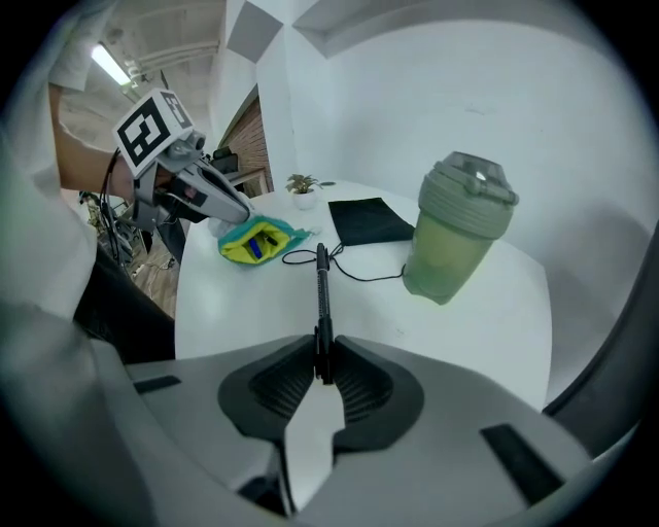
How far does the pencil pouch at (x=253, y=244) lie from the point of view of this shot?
21.6 centimeters.
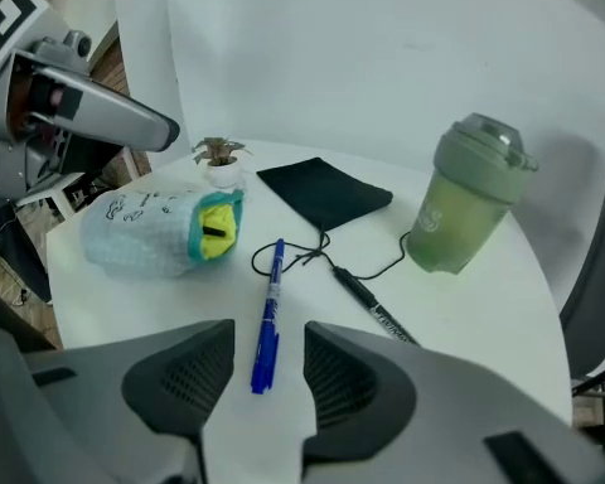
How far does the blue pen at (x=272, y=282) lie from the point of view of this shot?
17.0 centimeters.
